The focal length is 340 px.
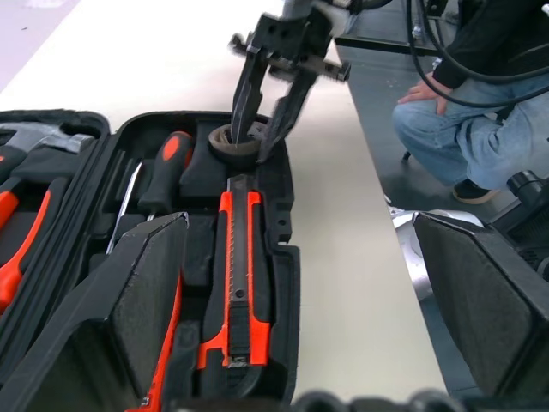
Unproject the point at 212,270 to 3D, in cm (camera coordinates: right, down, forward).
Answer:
(-4.0, 4.1, 21.5)

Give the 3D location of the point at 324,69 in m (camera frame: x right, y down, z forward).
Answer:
(0.036, -0.099, 0.243)

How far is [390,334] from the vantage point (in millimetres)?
211

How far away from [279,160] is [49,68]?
33.1 centimetres

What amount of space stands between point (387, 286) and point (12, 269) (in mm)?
237

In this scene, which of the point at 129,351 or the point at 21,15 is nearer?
the point at 129,351

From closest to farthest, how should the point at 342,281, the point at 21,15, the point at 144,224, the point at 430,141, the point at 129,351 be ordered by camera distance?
the point at 129,351 → the point at 144,224 → the point at 342,281 → the point at 21,15 → the point at 430,141

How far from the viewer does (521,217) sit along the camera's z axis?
1.681ft

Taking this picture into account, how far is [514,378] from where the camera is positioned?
0.064 m

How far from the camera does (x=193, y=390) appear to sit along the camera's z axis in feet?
0.558

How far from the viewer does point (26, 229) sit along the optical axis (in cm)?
22.8

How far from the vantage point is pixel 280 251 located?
216mm

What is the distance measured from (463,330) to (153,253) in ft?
0.242

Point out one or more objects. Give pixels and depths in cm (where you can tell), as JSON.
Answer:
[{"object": "person", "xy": [463, 112]}, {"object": "small dark tape roll", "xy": [244, 145], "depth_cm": 27.3}, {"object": "orange-black utility knife", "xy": [236, 265], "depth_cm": 21.1}]

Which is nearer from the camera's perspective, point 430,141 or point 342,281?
point 342,281

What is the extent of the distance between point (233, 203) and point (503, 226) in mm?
509

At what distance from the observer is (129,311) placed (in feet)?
0.209

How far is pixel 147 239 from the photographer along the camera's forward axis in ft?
0.250
